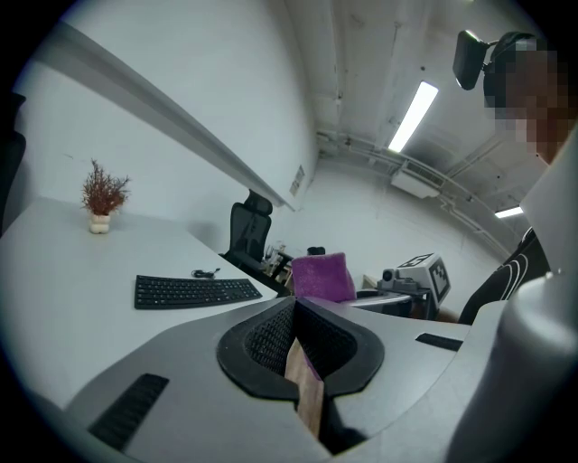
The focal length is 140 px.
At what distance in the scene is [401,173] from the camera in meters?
2.183

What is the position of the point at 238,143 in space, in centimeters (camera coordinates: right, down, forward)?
(-47.1, -76.7, 104.3)

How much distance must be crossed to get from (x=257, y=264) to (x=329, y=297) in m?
0.686

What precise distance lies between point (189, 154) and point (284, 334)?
126.1 cm

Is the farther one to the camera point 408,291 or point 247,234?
point 247,234

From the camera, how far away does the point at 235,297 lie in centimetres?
45.5

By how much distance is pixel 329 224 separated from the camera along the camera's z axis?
296.2 cm

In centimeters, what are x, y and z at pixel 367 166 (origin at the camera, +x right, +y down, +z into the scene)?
(183.3, -155.8, 294.3)

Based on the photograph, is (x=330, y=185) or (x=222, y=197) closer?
(x=222, y=197)

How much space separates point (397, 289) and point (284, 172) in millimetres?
2063

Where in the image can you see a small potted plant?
(101, 197)

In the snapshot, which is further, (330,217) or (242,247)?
(330,217)

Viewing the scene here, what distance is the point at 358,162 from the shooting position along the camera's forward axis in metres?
3.010

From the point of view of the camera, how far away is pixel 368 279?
7.895 feet

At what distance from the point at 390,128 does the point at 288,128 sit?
1.662m

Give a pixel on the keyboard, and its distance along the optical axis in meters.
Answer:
(193, 291), 0.361 meters

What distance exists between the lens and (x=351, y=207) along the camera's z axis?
2912mm

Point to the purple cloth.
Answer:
(321,276)

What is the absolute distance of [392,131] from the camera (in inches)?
65.18

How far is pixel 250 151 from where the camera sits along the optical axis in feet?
3.992
